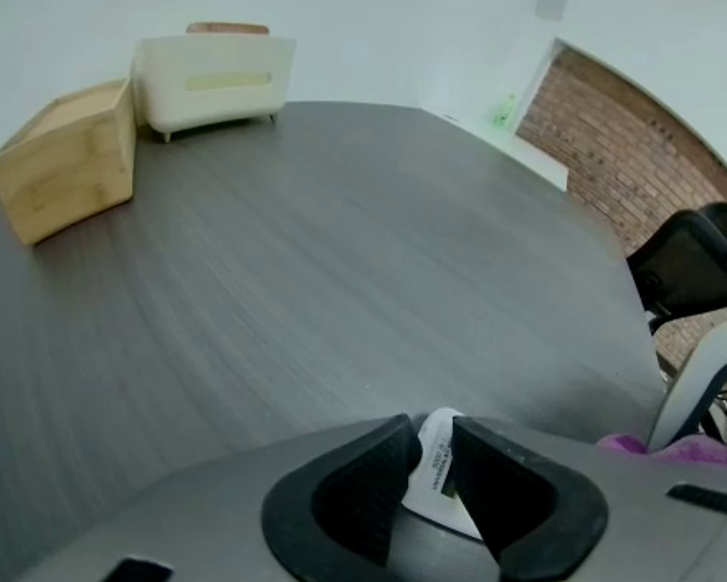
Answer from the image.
Determine whether the spot at pixel (382, 280) is located at a distance greater than 40 centimeters from the camera. Yes or no?
no
What's the camera depth reading for the spot at pixel (517, 195)?
~39.7 centimeters
From the camera's point of view, how much farther is the spot at pixel (627, 131) than the spot at pixel (222, 200)?
~58.1 centimeters
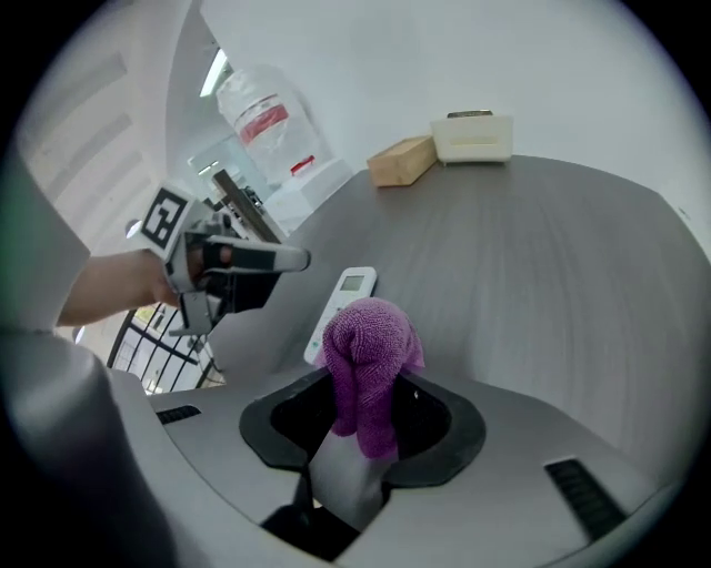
Determine whether the spot at pixel (337, 350) is located at a distance greater than 20 centimeters from the camera. Yes or no?
no
What's the camera depth reading for the spot at pixel (349, 162)?
~62.3 centimeters
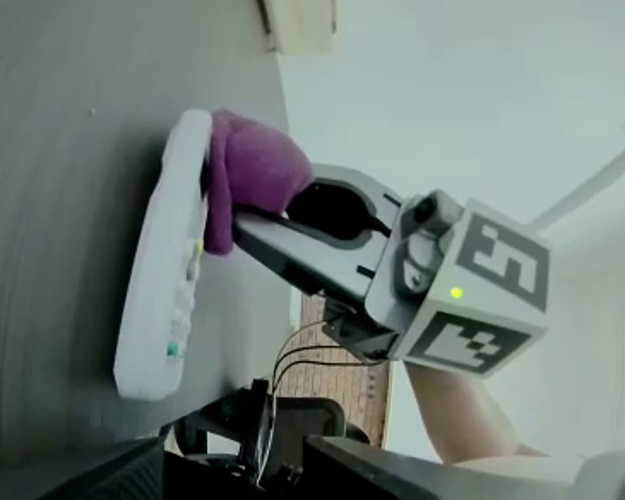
Determine whether the spot at pixel (216, 372) is located at a distance greater than 10 centimeters from the camera. Yes or no?
yes
What's the camera depth reading for the spot at pixel (93, 333)?
~6.8 centimeters
